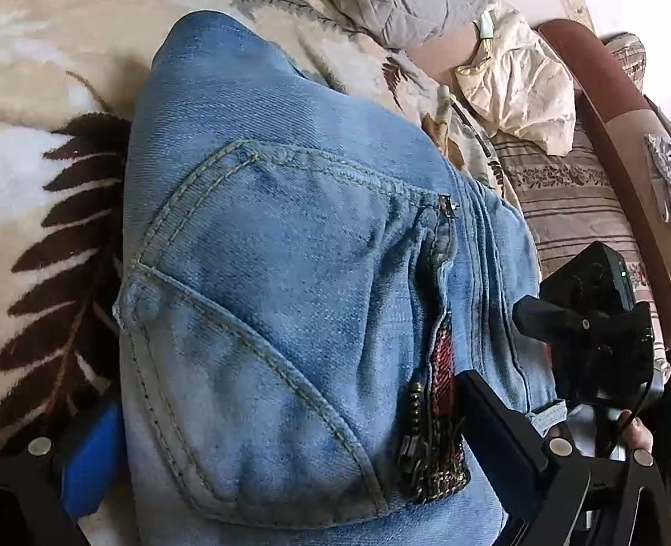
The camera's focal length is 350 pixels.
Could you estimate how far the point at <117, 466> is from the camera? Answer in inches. 2.8 in
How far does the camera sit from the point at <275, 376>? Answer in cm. 7.5 cm
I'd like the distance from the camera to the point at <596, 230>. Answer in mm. 619 mm
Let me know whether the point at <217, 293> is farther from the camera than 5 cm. yes
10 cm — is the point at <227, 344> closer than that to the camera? yes
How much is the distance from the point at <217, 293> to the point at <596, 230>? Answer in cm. 82.5 cm
